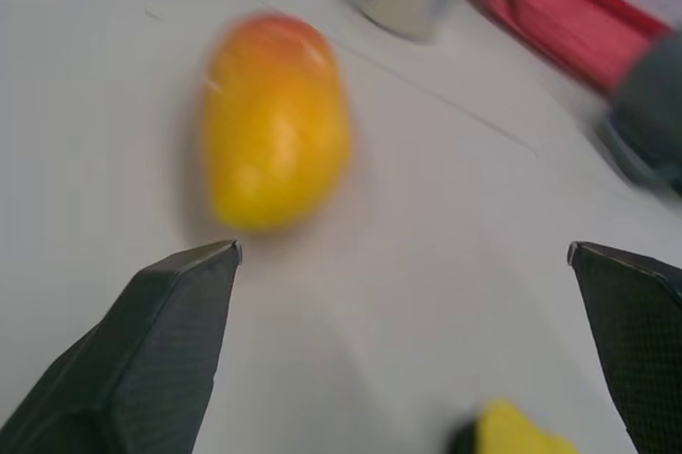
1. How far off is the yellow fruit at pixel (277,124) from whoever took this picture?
6.5 inches
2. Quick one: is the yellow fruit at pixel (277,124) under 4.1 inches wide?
Yes
